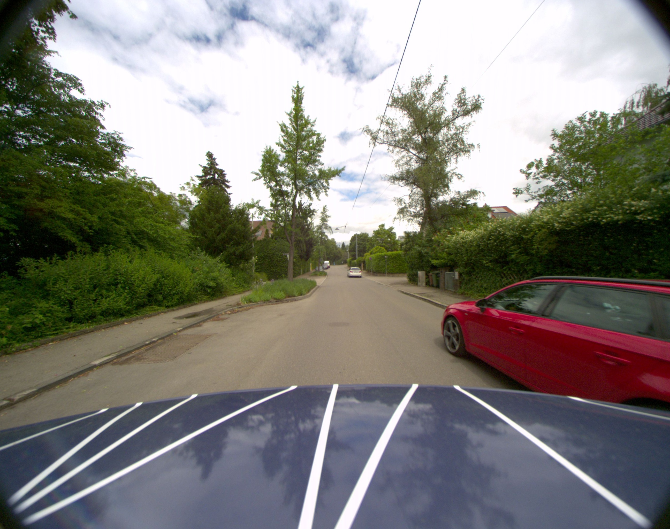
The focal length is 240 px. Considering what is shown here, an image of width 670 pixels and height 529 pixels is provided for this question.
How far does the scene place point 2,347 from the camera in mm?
4271

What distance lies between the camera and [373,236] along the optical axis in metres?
58.3

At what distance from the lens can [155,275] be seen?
8.20 meters

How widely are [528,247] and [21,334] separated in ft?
42.9

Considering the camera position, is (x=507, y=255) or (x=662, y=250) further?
(x=507, y=255)

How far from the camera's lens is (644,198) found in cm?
454

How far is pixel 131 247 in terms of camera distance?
10.6 m

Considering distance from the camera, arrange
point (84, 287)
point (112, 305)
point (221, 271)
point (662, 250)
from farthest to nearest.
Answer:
point (221, 271) > point (112, 305) > point (84, 287) > point (662, 250)

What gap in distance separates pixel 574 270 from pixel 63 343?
41.7 ft

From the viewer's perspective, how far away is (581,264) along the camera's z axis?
19.9 feet

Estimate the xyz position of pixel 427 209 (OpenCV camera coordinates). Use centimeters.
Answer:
(698, -439, 1795)

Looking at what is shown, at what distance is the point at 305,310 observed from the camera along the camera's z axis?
900cm

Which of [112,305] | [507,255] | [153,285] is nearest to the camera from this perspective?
[112,305]

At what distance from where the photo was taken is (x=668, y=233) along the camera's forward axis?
4351mm

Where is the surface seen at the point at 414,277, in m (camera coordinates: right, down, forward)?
(6.32, 0.85, 19.07)

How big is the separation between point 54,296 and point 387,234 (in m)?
53.8

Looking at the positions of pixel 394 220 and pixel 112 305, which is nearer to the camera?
pixel 112 305

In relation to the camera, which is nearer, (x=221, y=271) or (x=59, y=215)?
(x=59, y=215)

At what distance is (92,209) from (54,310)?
448cm

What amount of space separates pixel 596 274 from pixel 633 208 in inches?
79.3

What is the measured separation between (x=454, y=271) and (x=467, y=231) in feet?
11.3

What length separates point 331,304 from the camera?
401 inches

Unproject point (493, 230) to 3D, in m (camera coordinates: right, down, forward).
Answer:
(6.05, -1.40, 9.08)
